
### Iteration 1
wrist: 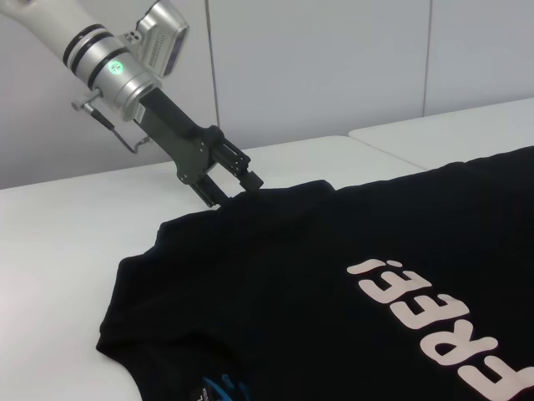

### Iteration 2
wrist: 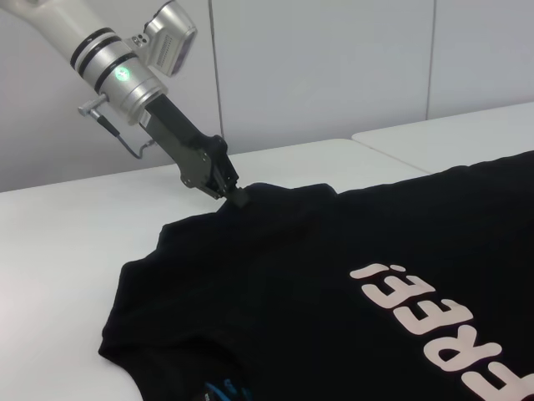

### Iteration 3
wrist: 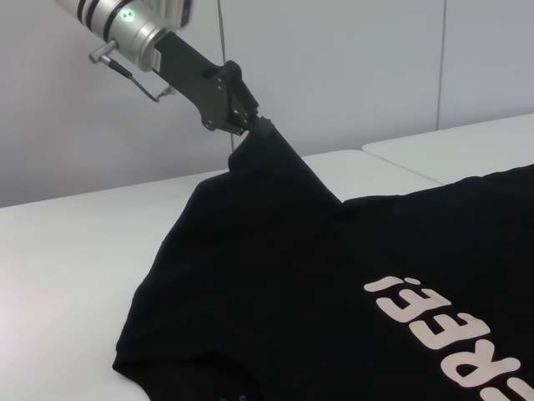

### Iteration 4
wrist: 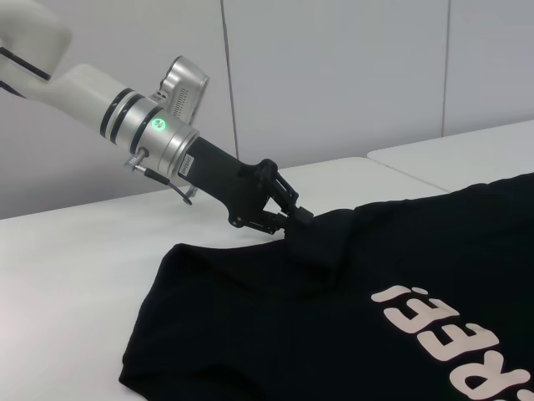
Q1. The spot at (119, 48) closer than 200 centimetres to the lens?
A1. yep

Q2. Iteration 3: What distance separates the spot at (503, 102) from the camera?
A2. Maybe 98.1 centimetres.

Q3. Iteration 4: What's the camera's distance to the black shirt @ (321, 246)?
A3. Somewhere near 52.1 centimetres.

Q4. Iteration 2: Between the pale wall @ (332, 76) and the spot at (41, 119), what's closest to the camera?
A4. It's the spot at (41, 119).

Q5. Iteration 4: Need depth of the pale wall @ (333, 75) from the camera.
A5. Somewhere near 84.1 centimetres.

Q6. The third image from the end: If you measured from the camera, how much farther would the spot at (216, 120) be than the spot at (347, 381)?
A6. Something like 48.9 centimetres.

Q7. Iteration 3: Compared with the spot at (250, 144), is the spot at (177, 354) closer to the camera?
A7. yep

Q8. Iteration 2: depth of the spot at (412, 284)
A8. Roughly 43.0 centimetres.

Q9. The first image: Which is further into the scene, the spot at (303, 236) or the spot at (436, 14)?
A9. The spot at (436, 14) is further away.

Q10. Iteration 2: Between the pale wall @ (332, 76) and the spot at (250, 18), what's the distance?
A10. Straight line: 17.4 centimetres.

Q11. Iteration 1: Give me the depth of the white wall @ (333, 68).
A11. Roughly 86.0 centimetres from the viewpoint.

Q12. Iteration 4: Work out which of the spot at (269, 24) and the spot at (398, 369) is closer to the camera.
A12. Pretty sure it's the spot at (398, 369).

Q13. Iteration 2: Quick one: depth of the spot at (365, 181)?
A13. The camera is 67.3 centimetres from the spot at (365, 181).

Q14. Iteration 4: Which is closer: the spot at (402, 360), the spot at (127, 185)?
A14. The spot at (402, 360) is closer.

